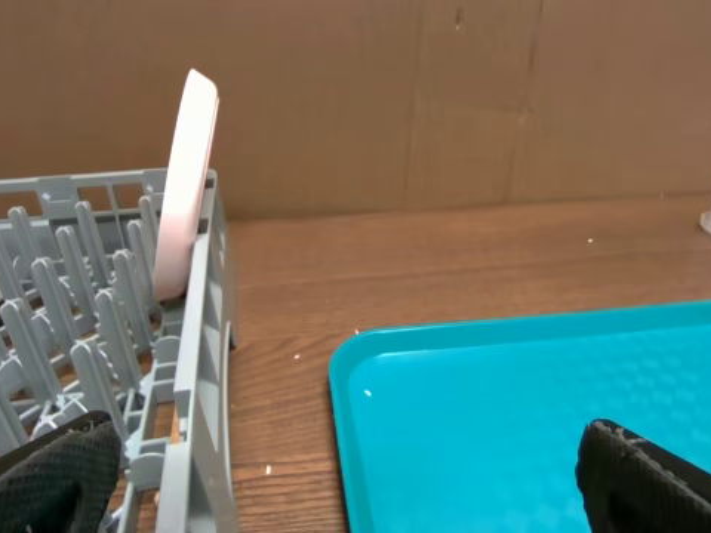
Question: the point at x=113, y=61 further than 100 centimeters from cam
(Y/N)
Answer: N

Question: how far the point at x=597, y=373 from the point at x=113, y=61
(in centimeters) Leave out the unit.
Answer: 55.0

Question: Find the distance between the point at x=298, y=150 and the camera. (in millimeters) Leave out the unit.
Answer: 583

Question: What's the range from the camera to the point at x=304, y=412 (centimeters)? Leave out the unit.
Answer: 32.9

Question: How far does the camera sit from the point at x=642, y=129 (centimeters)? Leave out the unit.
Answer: 64.1

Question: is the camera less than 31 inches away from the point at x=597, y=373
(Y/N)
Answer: Y

